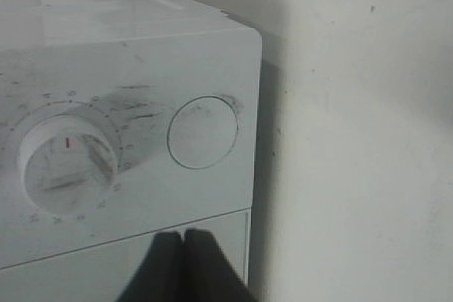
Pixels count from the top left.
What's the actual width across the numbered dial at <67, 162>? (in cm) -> 3.5 cm
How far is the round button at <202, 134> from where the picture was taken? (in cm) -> 23.1 cm
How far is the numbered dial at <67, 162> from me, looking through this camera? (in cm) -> 19.1 cm
